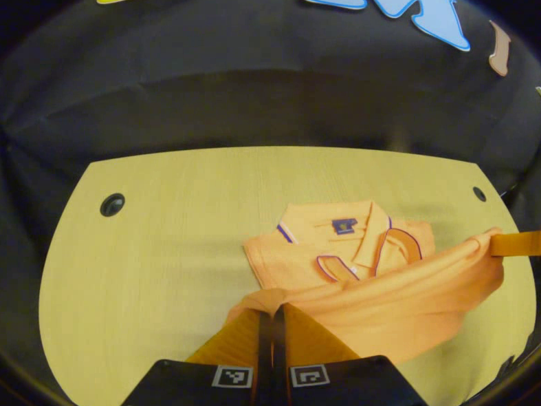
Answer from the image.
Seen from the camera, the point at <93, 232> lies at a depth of 12.3 inches.
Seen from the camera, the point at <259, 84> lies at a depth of 15.0 inches.
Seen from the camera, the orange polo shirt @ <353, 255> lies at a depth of 11.9 inches.
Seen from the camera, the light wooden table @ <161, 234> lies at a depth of 12.9 inches.
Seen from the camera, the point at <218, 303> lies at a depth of 10.1 inches.
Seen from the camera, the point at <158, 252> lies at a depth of 12.0 inches.
